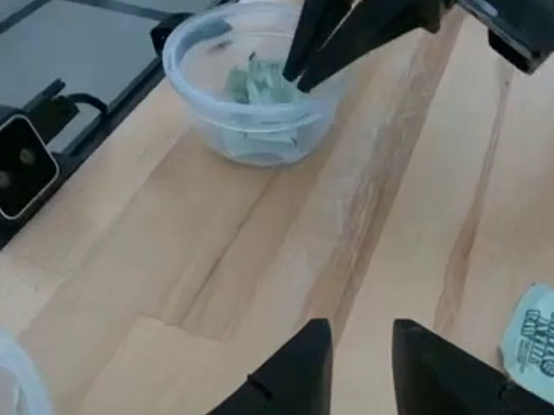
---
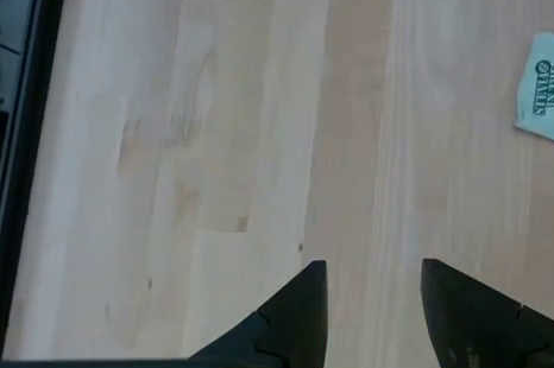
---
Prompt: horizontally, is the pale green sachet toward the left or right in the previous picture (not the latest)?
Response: right

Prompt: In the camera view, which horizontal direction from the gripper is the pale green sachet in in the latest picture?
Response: right

